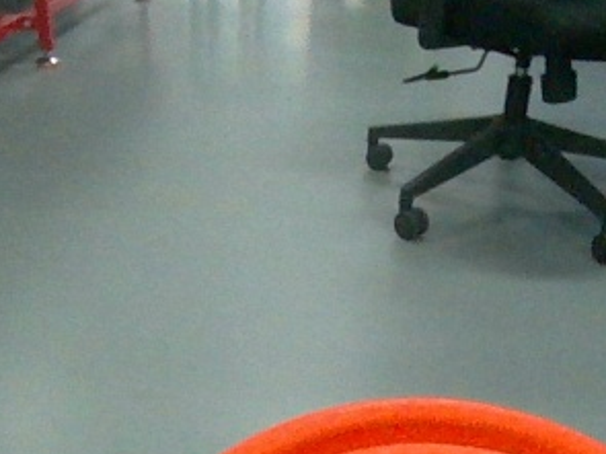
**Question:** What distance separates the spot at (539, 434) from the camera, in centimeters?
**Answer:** Depth: 7.4 cm.

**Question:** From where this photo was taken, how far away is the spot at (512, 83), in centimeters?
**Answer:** Depth: 173.4 cm.

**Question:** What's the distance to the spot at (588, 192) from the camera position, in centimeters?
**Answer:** Maybe 157.8 cm.

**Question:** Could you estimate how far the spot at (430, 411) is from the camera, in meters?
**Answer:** Around 0.075 m.

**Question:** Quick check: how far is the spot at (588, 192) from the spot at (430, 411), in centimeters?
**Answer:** 159.4 cm

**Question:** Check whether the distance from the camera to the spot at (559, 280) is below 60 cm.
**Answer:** No.

